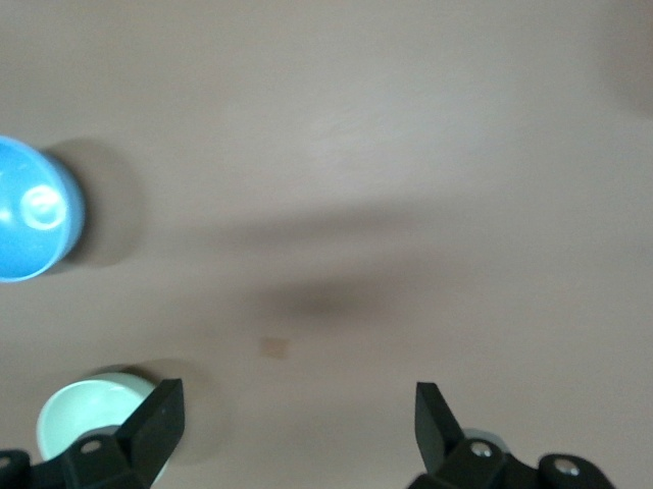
the point at [24, 372] range from camera:
44.4 cm.
the point at [20, 231] ↔ the point at [431, 105] distance:
43.0 cm.
dist the point at [24, 372] to the point at [261, 107]:
40.0 cm.
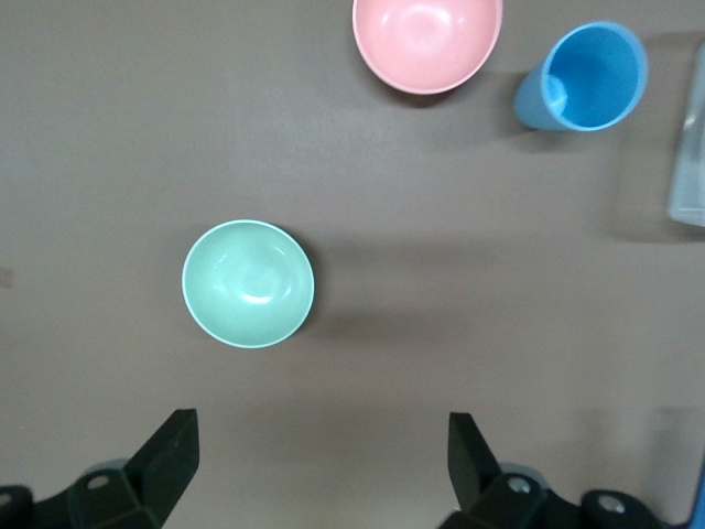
the point at [653, 503] range from camera:
53.6 cm.
the point at [127, 148] ↔ the point at [585, 335] distance:
55.7 cm.
dist the point at [22, 294] to the point at [550, 107]:
59.0 cm.
